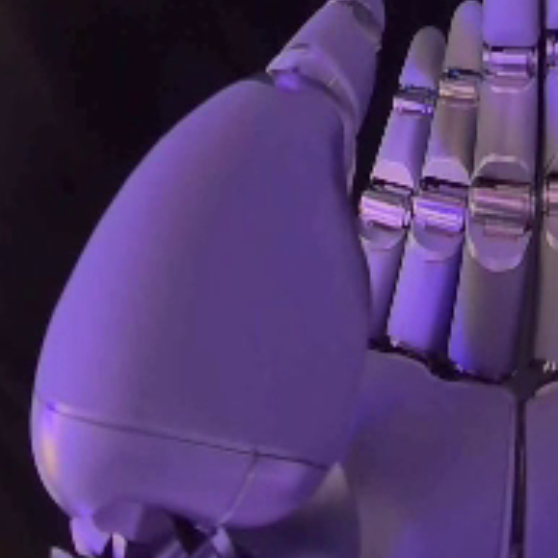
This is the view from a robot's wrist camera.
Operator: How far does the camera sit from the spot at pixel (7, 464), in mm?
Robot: 786 mm
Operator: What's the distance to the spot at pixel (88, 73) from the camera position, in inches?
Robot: 26 in
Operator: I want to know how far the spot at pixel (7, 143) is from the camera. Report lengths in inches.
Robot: 29 in
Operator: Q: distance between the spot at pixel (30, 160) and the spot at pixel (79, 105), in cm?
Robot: 16 cm
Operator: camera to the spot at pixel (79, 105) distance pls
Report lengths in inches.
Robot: 27 in
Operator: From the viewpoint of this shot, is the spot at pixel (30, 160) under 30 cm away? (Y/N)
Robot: N
